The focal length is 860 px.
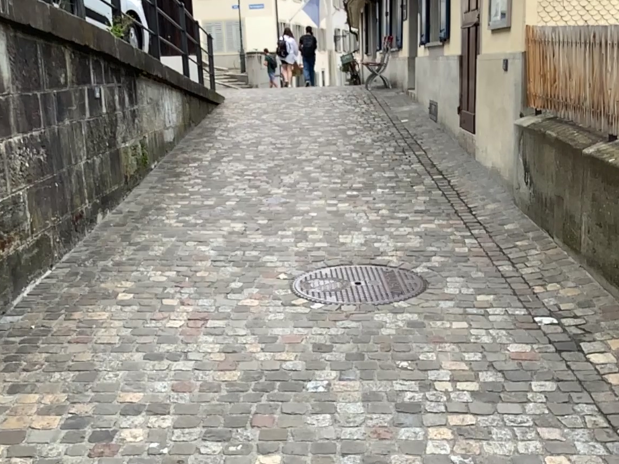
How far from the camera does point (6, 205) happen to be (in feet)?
14.3

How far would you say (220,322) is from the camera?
159 inches

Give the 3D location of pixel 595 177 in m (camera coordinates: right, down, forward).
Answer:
(1.46, -0.28, 4.39)

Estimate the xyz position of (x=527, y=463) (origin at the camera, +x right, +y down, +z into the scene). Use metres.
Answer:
(0.70, 0.75, 2.75)

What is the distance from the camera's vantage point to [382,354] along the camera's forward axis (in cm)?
364

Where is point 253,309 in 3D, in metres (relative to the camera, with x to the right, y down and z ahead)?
(-0.28, 0.38, 4.21)

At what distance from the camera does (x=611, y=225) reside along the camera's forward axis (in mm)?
4213

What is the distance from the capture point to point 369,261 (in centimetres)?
498

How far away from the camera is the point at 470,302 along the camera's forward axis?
427 centimetres

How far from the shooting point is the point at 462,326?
3.95m

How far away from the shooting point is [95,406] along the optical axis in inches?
126

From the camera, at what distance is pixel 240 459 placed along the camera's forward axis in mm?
2814
